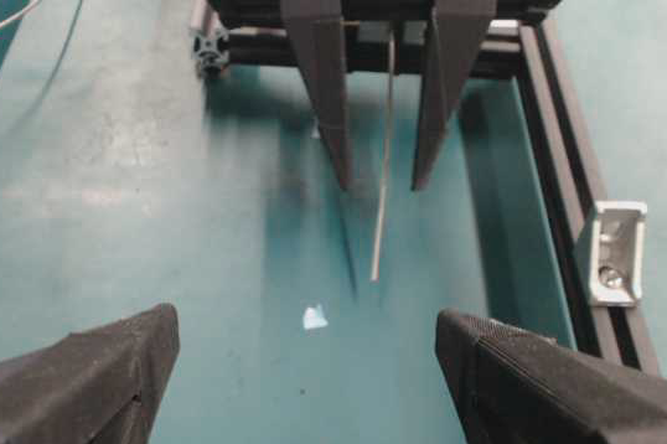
1. I'm curious how wide the fitting is. Answer in a sentence.
My estimate is 24 mm.
2. Kindly provide the distance between the fitting at [613, 252] and the teal table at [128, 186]. Answer in a sentence.
It comes to 217 mm.
3. how long the fitting is? Answer in a sentence.
I'd put the fitting at 39 mm.
4. Checking: how far is the fitting from my camera right now? Answer in a sentence.
The camera is 300 mm from the fitting.
5. Tell me the distance between the camera and the teal table. Tell me briefly.
377 mm, roughly.
